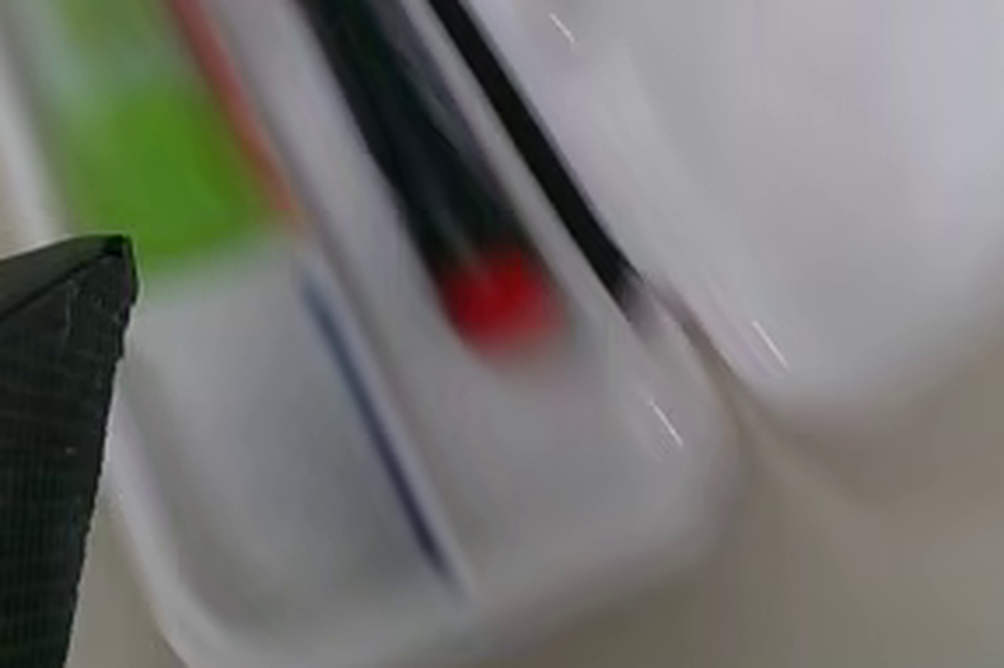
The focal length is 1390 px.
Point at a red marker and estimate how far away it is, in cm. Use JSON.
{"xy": [495, 292], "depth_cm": 23.2}
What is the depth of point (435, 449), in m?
0.217
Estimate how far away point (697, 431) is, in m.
0.219
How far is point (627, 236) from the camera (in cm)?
24.0
